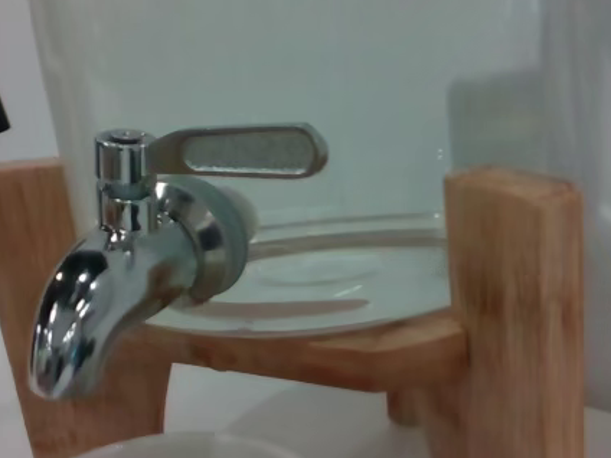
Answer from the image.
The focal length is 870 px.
- Between pixel (283, 126) and pixel (391, 180), which is further from where the shot was taken?
= pixel (391, 180)
- closer to camera: pixel (605, 291) or pixel (369, 174)?
= pixel (369, 174)
- Determine the distance from pixel (391, 180) to pixel (369, 174). [m] Leave out the unit.
= 0.006
- What is the distance between the camera and pixel (78, 43)? [m] Leave out the unit.
= 0.232
